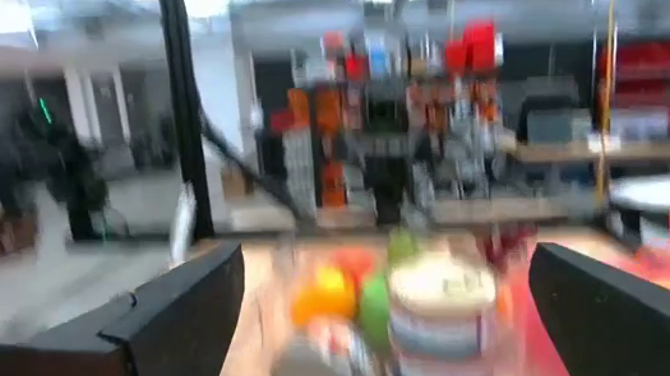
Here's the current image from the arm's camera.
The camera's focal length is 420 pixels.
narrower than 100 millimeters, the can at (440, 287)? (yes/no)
Yes
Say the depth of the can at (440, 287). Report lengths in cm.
It's about 31.0 centimeters away.
